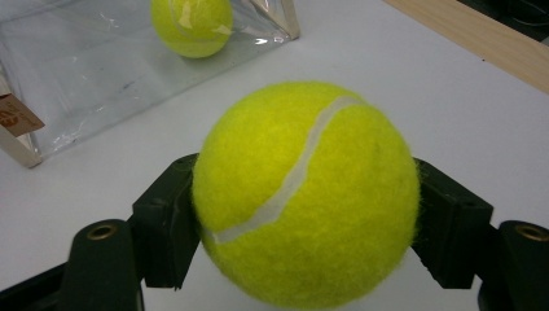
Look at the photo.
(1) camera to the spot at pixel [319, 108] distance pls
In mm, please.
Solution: 65
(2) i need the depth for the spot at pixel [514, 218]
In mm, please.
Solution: 180
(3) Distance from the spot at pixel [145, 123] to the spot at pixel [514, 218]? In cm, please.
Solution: 27.0
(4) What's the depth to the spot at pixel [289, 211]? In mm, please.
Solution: 61
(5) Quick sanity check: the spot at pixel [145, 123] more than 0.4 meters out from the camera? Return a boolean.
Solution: False
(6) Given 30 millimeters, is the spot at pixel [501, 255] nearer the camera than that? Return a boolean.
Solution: False
